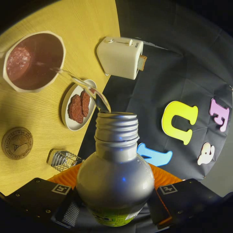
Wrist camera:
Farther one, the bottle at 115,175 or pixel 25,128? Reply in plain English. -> Depth comparison of the bottle at 115,175 and pixel 25,128: the farther is pixel 25,128.
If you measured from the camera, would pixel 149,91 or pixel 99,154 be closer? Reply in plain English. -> Comparing pixel 149,91 with pixel 99,154, the nearer to the camera is pixel 99,154.
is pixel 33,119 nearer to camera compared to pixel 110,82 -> Yes
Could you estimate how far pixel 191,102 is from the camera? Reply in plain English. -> Along the camera's viewing axis, pixel 191,102 is 26.8 inches out.
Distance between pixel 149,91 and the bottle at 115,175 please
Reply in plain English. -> The actual distance between pixel 149,91 and the bottle at 115,175 is close to 27.9 inches.
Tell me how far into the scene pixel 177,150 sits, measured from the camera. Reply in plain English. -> Relative to the camera, pixel 177,150 sits at a depth of 25.4 inches.
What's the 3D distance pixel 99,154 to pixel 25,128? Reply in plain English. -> The estimated distance from pixel 25,128 to pixel 99,154 is 8.6 inches.
